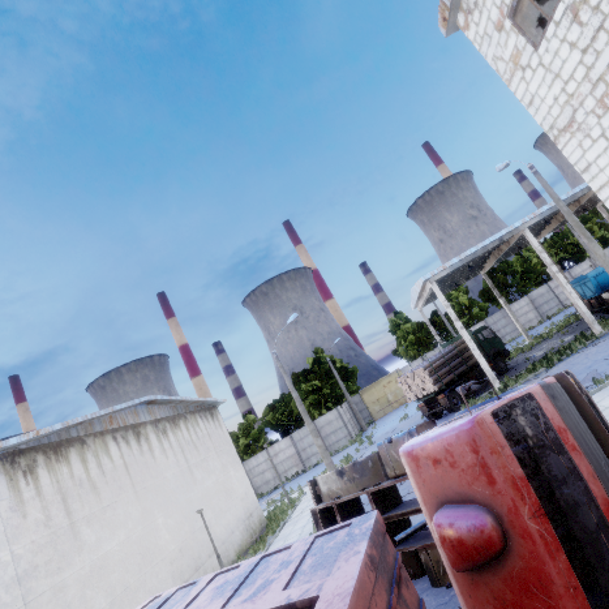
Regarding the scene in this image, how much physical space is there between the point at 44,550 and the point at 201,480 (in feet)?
32.4

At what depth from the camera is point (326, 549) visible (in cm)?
497

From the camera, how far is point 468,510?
6065 millimetres

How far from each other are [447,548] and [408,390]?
23.2 m

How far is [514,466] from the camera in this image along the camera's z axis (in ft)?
19.4

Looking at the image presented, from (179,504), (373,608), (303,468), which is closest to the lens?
(373,608)

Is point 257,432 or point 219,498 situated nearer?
point 219,498

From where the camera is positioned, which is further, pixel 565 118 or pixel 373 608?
pixel 565 118

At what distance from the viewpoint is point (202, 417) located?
26.8 meters

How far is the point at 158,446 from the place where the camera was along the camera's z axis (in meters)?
21.4

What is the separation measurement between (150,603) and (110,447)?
11618 mm

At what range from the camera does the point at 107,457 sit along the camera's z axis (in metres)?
18.0

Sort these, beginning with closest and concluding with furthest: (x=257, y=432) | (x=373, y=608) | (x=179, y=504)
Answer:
(x=373, y=608), (x=179, y=504), (x=257, y=432)

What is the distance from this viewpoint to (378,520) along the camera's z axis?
194 inches

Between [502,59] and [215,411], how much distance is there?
84.6ft

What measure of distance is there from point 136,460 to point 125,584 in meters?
4.66

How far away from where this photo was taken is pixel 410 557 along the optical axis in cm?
1032

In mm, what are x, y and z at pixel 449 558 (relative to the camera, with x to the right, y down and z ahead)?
(2116, 3590, 6227)

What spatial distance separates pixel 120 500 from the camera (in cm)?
1755

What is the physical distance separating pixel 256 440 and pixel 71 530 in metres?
33.1

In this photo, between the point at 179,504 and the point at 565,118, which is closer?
the point at 565,118

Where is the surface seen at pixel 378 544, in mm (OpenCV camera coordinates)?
(802, 2435, 4542)

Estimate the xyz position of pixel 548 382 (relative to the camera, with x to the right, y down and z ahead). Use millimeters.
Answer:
(4067, 1271, 6721)
